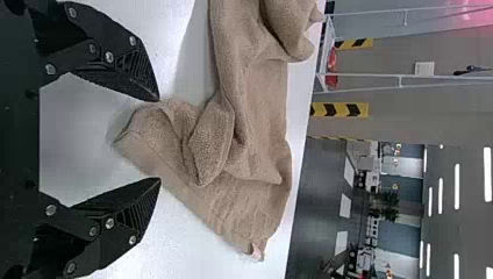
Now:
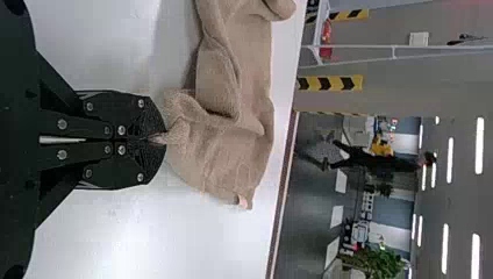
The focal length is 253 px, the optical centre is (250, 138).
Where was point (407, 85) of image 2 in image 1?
[414, 113]
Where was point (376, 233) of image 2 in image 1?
[382, 260]
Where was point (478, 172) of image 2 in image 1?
[487, 200]
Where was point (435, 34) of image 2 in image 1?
[441, 63]
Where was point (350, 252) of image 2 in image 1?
out of view
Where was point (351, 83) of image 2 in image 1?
[357, 109]
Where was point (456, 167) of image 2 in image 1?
[464, 194]
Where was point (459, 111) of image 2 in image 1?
[468, 139]
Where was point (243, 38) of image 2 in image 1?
[261, 84]
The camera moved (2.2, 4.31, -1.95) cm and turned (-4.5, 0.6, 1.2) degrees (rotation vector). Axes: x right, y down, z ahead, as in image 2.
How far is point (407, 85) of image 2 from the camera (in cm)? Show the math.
In image 1: (414, 113)
Lens distortion: small
With the camera's turn undone = (414, 113) rotated by (4.5, -0.6, -1.2) degrees = (411, 90)
Disparity in y = 90 - 85 = 5 px, too small to triangulate
Estimated depth ≈ 189.2 cm
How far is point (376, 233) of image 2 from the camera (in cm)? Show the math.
In image 1: (382, 260)
Lens distortion: small
With the camera's turn undone = (382, 260) rotated by (4.5, -0.6, -1.2) degrees = (377, 233)
Disparity in x = 377 - 376 = 1 px, too small to triangulate
Estimated depth ≈ 1198.9 cm
